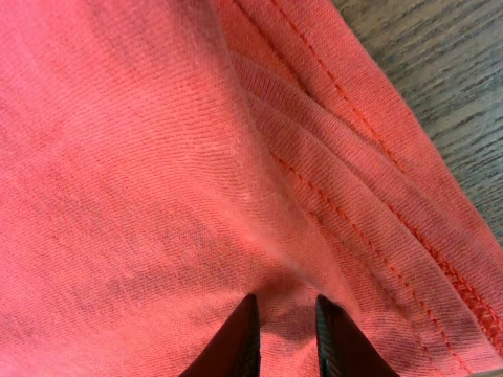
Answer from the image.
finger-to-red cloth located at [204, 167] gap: 4.7 centimetres
